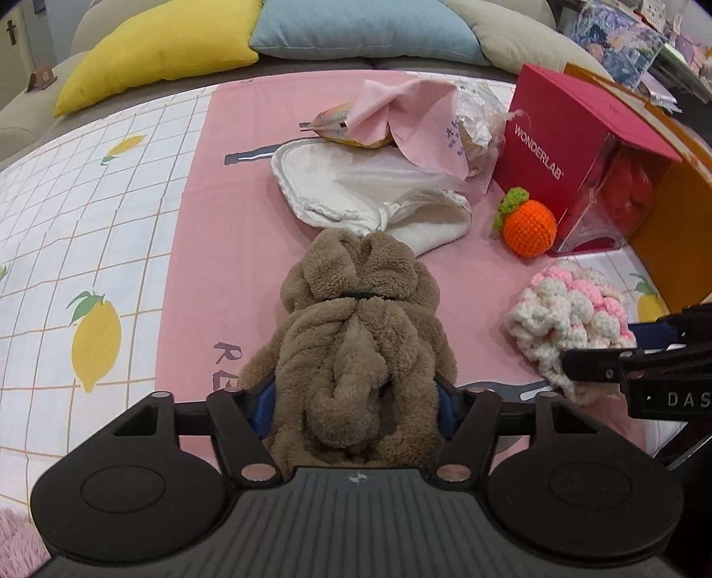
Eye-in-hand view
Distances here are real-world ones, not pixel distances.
the spot at (201, 311) ↔ the spot at (297, 268) distance: 0.08 metres
farther of the spot at (297, 268) and the spot at (391, 536): the spot at (297, 268)
farther from lens, the spot at (281, 36) or the spot at (511, 410): the spot at (281, 36)
deeper of the spot at (201, 311) and the spot at (372, 522): the spot at (201, 311)
